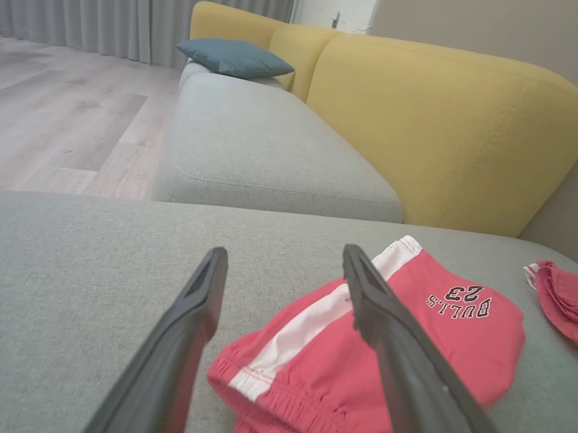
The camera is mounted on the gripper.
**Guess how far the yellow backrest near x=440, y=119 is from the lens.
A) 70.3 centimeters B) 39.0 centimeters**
A) 70.3 centimeters

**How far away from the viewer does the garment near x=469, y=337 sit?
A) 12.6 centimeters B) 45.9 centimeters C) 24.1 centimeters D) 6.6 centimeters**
C) 24.1 centimeters

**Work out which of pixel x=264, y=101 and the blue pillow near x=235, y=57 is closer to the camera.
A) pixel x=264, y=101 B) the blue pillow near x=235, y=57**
A) pixel x=264, y=101

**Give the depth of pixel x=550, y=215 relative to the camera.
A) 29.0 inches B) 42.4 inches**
A) 29.0 inches

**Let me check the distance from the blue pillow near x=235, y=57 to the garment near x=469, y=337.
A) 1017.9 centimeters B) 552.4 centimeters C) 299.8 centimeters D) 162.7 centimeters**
D) 162.7 centimeters

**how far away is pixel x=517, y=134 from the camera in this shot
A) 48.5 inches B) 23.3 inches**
B) 23.3 inches

